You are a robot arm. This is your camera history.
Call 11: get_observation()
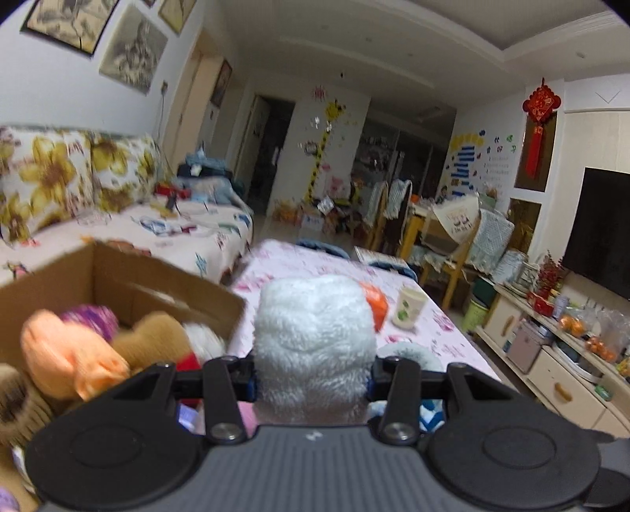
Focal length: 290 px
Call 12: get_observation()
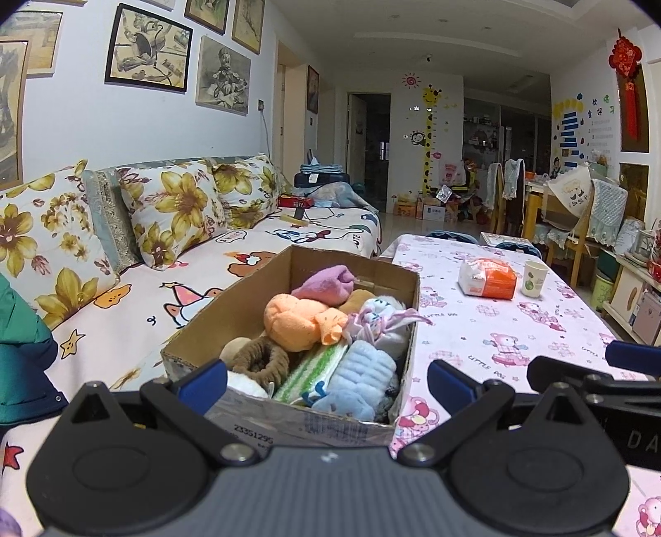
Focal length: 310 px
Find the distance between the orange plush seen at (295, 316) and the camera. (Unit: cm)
31.2
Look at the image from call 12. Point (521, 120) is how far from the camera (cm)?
359.2
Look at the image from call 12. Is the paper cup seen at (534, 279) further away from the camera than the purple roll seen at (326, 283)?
yes
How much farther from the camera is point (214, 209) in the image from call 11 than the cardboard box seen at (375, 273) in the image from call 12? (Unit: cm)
111.6
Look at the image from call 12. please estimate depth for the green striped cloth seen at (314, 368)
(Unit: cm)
27.0
